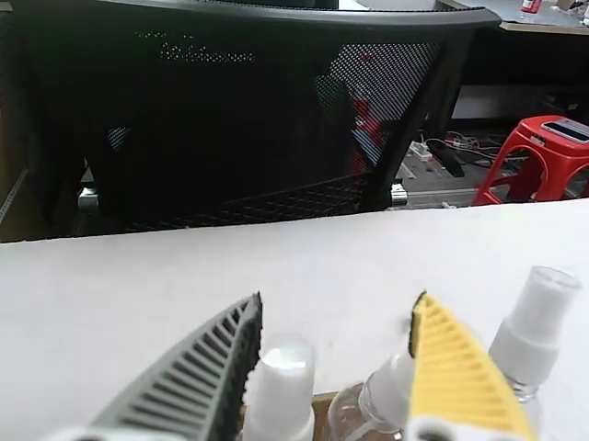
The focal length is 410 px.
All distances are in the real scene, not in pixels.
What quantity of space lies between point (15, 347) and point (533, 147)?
1291 millimetres

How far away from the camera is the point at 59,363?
29.0 centimetres

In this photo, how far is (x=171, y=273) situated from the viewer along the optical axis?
14.13 inches

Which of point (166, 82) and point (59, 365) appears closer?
point (59, 365)

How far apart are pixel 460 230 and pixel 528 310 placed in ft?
0.89

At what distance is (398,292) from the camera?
14.06 inches

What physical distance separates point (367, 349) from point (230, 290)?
121 mm

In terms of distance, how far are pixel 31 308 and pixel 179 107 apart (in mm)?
231

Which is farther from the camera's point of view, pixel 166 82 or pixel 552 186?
pixel 552 186

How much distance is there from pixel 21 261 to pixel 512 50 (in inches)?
78.76

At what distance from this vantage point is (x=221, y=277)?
35.9 centimetres

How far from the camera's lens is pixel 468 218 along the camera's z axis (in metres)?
0.44

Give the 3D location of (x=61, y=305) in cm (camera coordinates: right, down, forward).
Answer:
(-18.4, 6.5, 33.0)

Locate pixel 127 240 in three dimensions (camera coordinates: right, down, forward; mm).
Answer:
(-154, 16, 387)

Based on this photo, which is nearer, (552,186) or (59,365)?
(59,365)

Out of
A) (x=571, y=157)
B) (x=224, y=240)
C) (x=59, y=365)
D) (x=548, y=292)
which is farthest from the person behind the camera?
(x=571, y=157)

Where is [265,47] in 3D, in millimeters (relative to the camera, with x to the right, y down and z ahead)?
(-25, -158, 372)

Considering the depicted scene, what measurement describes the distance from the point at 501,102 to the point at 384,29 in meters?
1.83

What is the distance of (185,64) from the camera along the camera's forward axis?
389 millimetres

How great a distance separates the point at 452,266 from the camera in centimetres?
38.6

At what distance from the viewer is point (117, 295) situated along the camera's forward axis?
0.34 metres

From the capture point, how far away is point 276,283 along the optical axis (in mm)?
357

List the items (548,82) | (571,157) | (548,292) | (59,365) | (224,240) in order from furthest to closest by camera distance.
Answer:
(548,82) > (571,157) > (224,240) > (59,365) > (548,292)
